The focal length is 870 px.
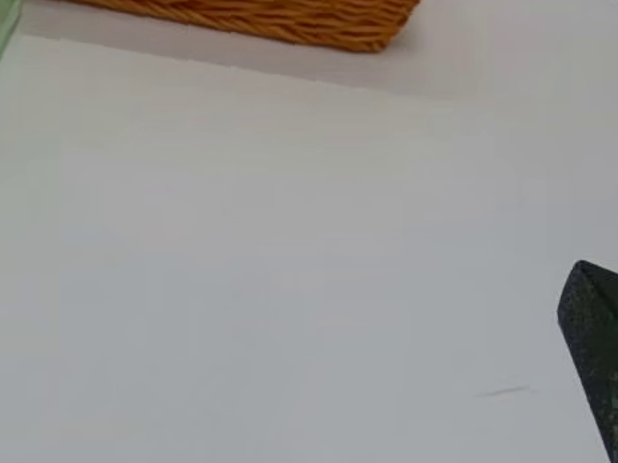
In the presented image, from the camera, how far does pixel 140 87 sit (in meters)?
0.397

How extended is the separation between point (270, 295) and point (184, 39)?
0.199m

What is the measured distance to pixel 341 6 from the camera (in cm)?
45.7

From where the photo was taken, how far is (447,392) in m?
0.282

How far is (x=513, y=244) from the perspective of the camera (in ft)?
1.191

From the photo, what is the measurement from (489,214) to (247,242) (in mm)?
112

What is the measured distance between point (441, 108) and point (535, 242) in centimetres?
10.6

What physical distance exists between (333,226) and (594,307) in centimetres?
22.5

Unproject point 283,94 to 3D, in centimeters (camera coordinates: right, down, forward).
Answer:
(-1.4, -6.4, 42.3)

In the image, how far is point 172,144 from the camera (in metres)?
0.364

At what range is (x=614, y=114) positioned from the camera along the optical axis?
48.8cm

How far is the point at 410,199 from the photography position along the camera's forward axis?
372mm

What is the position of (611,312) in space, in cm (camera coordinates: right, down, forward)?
(3.7, 1.1, 11.5)

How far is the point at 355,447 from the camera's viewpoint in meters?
0.252

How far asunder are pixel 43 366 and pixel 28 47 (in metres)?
0.211

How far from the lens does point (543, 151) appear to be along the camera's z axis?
1.429 ft

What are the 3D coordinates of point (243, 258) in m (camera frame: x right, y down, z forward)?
(-0.024, 0.010, 0.312)

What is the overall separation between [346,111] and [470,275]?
121 mm
